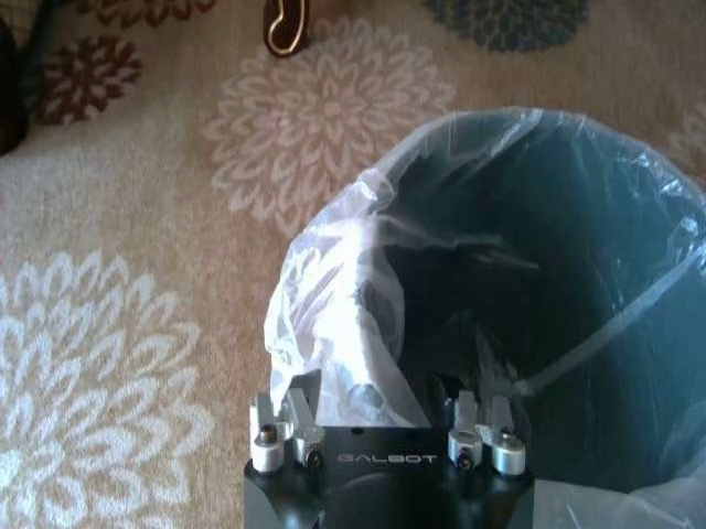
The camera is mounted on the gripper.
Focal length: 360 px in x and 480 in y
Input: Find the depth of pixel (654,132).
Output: About 59.8 cm.
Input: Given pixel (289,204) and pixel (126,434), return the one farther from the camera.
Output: Pixel (289,204).
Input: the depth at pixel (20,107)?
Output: About 62.9 cm.
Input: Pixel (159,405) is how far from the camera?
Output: About 42.9 cm.
